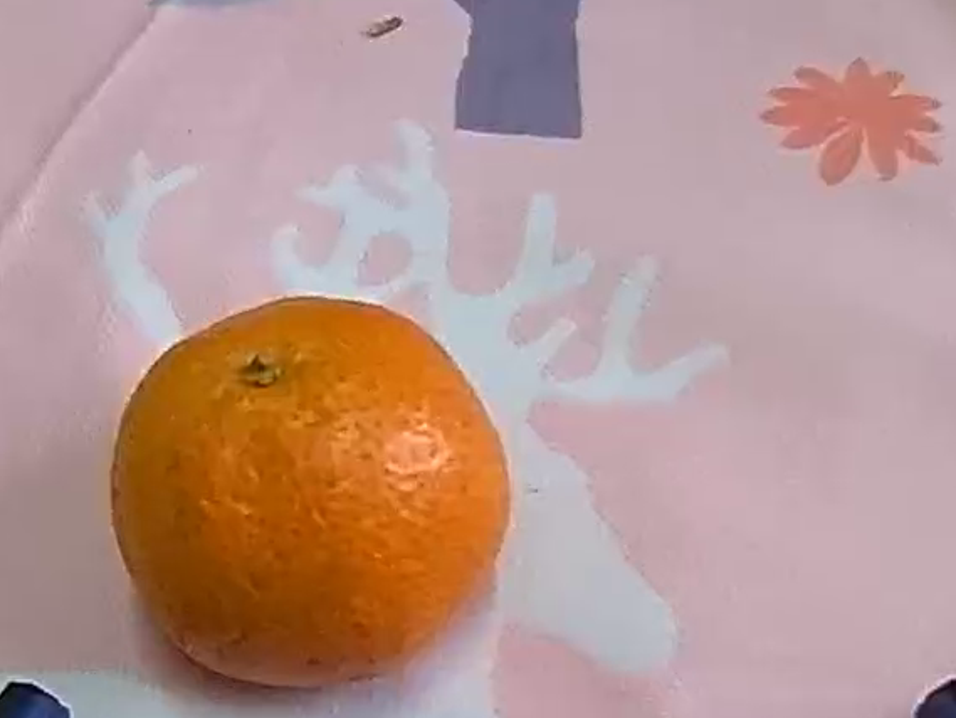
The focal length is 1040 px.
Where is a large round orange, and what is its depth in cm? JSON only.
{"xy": [313, 496], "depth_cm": 10.3}
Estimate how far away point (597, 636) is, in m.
0.12
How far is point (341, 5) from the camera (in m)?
0.22
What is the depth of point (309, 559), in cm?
10.3
